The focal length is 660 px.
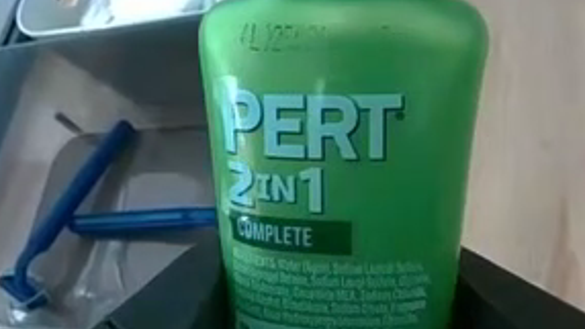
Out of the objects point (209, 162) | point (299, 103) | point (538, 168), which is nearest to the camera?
point (299, 103)

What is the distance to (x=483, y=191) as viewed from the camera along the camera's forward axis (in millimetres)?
282

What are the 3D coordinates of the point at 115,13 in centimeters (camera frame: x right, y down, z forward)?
(-9.2, -7.8, 33.8)

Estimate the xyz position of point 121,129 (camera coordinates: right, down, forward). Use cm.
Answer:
(-9.8, -2.0, 37.6)

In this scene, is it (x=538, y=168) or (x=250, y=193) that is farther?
(x=538, y=168)

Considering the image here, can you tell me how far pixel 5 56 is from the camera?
0.344m

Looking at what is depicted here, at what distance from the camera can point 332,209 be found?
0.076m

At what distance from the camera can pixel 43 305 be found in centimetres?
34.9

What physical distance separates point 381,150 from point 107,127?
1.107ft

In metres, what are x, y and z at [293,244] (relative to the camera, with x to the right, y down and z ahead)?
(0.000, 0.009, 0.078)

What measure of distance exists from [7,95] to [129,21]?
9.1 cm

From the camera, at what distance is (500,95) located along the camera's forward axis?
299 mm

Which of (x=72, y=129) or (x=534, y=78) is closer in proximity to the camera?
(x=534, y=78)

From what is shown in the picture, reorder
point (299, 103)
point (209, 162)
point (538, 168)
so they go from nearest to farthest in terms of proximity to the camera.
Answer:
point (299, 103)
point (538, 168)
point (209, 162)

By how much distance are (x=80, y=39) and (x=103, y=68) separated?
0.095 ft

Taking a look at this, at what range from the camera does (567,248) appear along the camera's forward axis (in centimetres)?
25.9

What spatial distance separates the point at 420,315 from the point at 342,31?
0.116 feet

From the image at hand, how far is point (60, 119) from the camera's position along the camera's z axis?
1.293 ft

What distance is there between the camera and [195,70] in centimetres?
32.8

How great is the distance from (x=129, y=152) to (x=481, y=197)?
0.197 m

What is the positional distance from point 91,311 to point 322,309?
0.283 metres

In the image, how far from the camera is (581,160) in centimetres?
27.2

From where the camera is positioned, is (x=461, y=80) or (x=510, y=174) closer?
(x=461, y=80)
